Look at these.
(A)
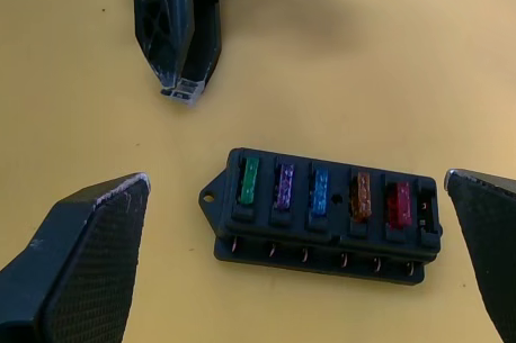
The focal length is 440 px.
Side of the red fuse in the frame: right.
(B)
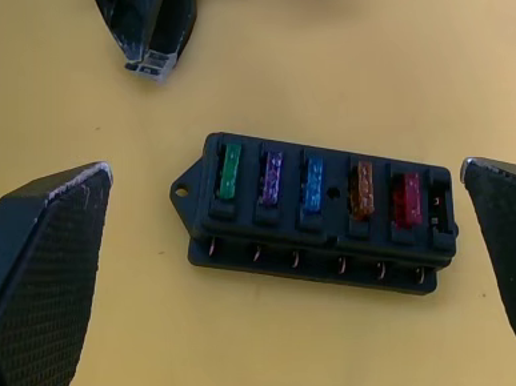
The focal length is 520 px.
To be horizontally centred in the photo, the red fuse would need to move left.
